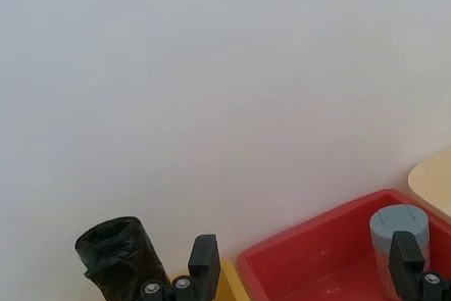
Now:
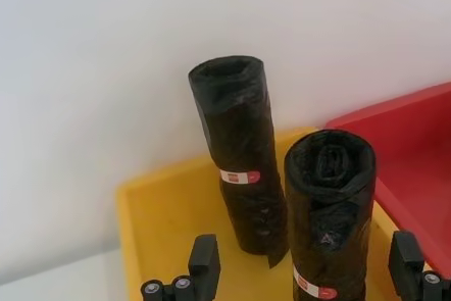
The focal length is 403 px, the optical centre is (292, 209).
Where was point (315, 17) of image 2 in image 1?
[205, 169]
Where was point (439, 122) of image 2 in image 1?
[357, 236]
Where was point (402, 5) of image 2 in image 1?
[288, 145]
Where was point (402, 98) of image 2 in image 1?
[314, 220]
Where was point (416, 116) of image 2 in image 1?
[330, 235]
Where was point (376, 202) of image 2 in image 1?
out of view
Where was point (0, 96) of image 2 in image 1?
out of view
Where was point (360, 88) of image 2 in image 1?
[268, 217]
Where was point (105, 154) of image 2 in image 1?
out of view
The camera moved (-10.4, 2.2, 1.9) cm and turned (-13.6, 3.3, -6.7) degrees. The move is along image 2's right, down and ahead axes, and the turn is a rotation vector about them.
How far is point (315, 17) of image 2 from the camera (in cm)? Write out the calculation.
Same point in image 1: (205, 169)
Lens distortion: small
With the camera's turn undone = (205, 169) rotated by (13.6, -3.3, 6.7) degrees = (186, 55)
Disparity in x = 186 − 315 = -129 px
Pixels from centre = 186 − 292 = -106 px
Depth = (focal length × move right − pixels from centre × move ahead) / disparity = (403 × (-10.4) − (-106) × 1.9) / (-129) = (-4191.2 − (-201.4)) / (-129) = -3989.8 / (-129) = 30.9 cm
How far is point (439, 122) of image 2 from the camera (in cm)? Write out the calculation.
Same point in image 1: (357, 236)
Lens distortion: small
With the camera's turn undone = (357, 236) rotated by (13.6, -3.3, 6.7) degrees = (336, 146)
Disparity in x = 336 − 439 = -103 px
Pixels from centre = 336 − 292 = 44 px
Depth = (focal length × move right − pixels from centre × move ahead) / disparity = (403 × (-10.4) − 44 × 1.9) / (-103) = (-4191.2 − 83.6) / (-103) = -4274.8 / (-103) = 41.5 cm
